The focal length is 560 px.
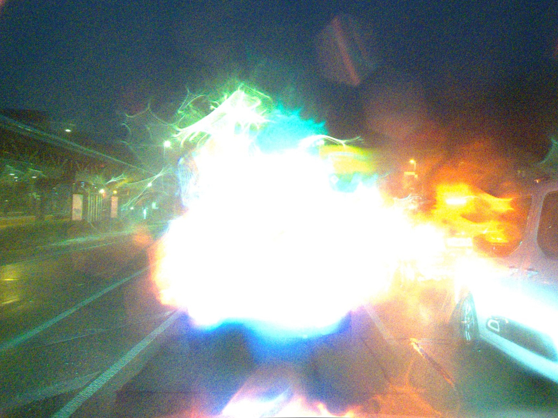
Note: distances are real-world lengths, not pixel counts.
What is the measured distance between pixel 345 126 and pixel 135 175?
21145 millimetres

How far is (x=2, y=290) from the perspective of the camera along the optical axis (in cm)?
1039

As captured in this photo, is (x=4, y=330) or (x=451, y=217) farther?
(x=451, y=217)

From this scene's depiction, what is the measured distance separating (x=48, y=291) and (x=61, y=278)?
6.33ft

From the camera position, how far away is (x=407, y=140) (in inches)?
1915

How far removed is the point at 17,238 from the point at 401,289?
14.7 metres

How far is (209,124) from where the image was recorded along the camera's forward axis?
23.5m

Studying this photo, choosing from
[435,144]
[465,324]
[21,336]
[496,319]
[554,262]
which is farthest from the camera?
[435,144]

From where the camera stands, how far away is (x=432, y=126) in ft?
156

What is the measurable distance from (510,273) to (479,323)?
1.06 meters

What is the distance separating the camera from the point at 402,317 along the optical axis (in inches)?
309

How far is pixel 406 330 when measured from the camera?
6.99 m

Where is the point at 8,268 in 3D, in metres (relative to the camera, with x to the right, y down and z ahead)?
(-6.64, 1.40, 14.17)

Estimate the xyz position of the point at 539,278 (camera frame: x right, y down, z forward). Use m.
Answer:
(2.13, 0.54, 4.52)

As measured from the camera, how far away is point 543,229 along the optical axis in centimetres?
455

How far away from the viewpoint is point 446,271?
9697 millimetres

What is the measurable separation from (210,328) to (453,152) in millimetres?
34848

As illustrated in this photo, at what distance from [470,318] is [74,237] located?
73.9ft

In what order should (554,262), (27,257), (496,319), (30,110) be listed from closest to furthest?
1. (554,262)
2. (496,319)
3. (27,257)
4. (30,110)

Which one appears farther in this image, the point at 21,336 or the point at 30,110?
the point at 30,110

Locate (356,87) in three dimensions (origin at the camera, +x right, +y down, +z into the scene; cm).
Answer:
(680, -1007, 4878)

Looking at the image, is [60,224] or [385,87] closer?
[60,224]

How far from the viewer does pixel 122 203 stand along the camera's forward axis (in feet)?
137
